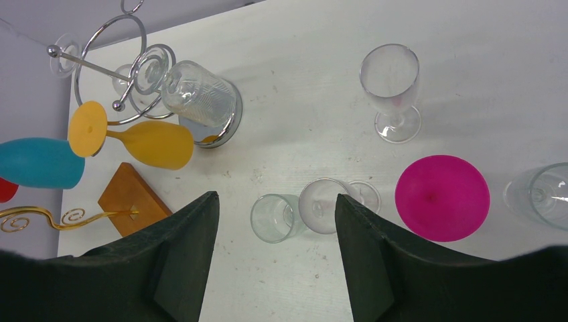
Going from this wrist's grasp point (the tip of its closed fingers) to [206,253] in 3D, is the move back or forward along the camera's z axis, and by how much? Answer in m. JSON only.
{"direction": "back", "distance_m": 0.028}

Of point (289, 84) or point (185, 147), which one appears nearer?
point (185, 147)

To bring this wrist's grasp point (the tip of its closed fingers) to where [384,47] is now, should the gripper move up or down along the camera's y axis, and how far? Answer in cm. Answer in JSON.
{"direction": "up", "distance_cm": 12.4}

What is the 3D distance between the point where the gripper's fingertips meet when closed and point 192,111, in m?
0.247

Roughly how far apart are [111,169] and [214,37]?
0.401 m

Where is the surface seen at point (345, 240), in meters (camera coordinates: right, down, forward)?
(0.027, 0.034, 0.123)

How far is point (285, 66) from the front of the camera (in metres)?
0.551

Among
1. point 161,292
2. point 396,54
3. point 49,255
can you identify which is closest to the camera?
point 161,292

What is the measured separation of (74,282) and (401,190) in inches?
11.56

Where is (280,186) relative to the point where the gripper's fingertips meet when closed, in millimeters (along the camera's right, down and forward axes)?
(0, 28, 376)

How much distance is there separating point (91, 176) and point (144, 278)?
0.800 metres

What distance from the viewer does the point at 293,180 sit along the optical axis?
51.7cm

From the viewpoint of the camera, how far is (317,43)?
530 mm

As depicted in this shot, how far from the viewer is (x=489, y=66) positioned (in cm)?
41.9

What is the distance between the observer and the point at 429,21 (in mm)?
459

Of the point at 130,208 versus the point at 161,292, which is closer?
the point at 161,292

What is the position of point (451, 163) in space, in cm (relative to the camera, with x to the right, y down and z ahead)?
(16.4, 0.3, 28.0)

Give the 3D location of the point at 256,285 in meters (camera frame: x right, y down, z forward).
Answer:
(-0.045, 0.224, 0.520)

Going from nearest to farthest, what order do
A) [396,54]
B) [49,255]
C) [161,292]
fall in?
[161,292]
[396,54]
[49,255]

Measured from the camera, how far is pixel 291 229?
0.390 m

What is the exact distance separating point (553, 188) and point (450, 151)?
137 mm

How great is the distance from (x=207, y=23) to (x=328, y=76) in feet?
1.036

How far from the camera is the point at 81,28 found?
27.50 inches

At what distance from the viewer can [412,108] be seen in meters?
0.452

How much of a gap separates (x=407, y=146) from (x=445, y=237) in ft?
0.664

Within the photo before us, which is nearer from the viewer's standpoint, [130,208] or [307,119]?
[307,119]

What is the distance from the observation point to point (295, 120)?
53.0cm
